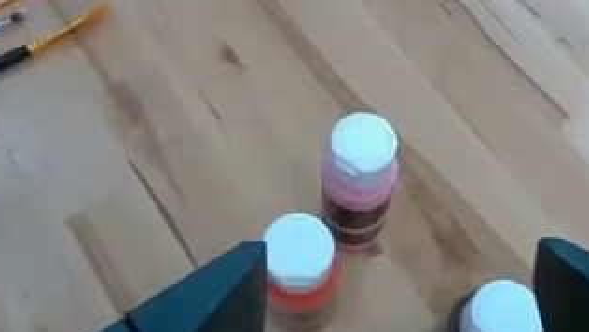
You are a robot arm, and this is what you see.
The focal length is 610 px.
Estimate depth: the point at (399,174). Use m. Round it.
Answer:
0.34 meters
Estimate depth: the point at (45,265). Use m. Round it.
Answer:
0.33 meters
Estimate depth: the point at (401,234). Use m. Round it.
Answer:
0.33 meters
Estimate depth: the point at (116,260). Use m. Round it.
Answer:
0.33 meters
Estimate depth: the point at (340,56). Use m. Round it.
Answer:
0.38 meters
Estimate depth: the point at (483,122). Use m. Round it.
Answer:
0.35 meters
